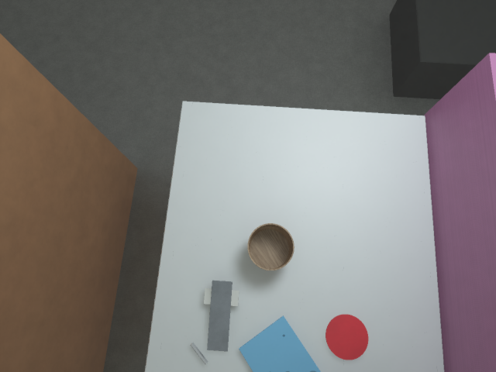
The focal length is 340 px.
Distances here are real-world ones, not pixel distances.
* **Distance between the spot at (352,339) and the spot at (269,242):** 28.4 centimeters
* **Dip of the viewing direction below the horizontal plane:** 74 deg
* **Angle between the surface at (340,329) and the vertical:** 90 deg
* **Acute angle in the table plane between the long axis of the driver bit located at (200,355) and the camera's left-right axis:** 48 deg
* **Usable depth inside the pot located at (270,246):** 6.2 centimeters
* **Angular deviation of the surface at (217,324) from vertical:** 81 deg
